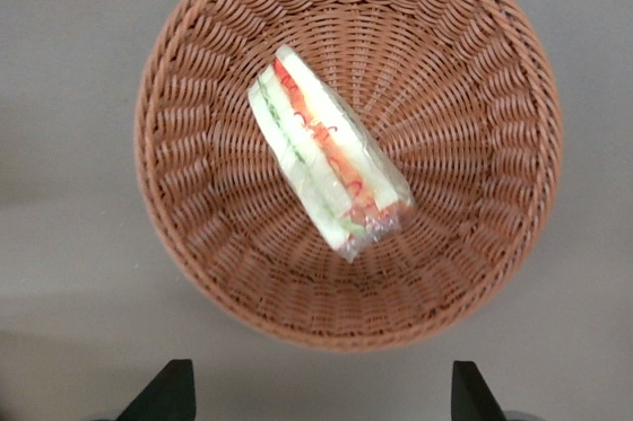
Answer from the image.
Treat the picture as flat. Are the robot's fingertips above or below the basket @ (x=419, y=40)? below
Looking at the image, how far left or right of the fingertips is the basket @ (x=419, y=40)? right by 5.7 cm
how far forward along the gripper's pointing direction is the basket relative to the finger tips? 18.2 cm
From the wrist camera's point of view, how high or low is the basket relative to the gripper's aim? up by 16.0 cm
